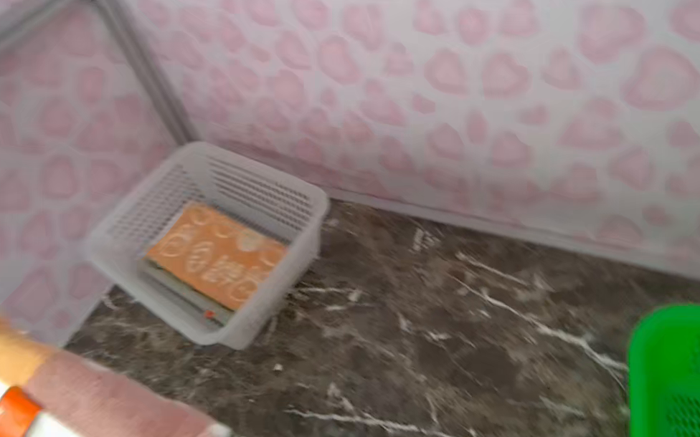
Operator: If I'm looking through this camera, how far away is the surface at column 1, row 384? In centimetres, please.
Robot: 17.2
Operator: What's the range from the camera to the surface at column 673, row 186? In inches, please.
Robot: 22.8
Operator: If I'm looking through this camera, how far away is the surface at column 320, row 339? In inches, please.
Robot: 27.0
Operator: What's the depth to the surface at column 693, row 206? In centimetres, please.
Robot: 58.8
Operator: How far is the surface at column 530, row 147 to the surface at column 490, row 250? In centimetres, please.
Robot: 15.3
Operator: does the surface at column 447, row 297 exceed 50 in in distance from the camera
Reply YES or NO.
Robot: NO
